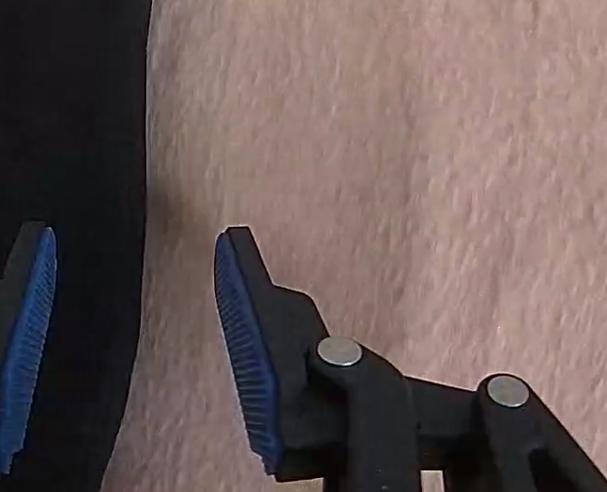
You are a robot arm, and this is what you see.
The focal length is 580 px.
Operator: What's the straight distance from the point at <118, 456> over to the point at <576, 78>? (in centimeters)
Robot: 13.3 cm.
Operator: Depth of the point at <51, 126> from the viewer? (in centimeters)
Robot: 14.8 cm.
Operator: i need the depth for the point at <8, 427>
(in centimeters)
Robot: 6.5 cm.
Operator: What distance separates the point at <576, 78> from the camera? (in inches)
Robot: 4.3 in.
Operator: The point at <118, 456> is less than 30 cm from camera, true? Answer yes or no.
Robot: Yes.
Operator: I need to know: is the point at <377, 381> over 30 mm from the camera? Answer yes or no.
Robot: Yes.
